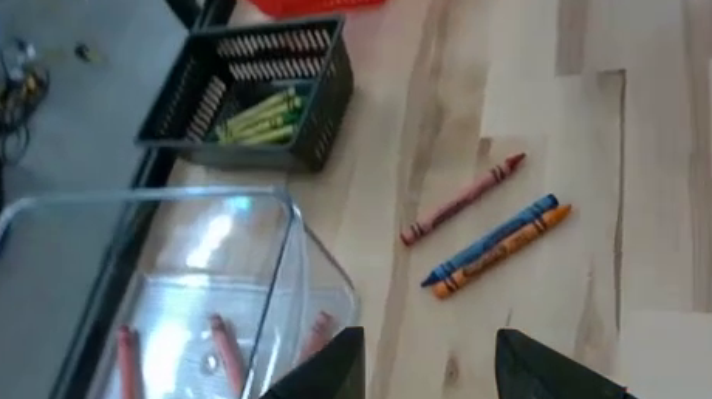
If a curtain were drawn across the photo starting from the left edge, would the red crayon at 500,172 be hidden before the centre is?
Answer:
no
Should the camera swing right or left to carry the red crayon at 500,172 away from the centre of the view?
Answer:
left
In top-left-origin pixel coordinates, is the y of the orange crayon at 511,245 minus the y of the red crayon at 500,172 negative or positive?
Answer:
positive
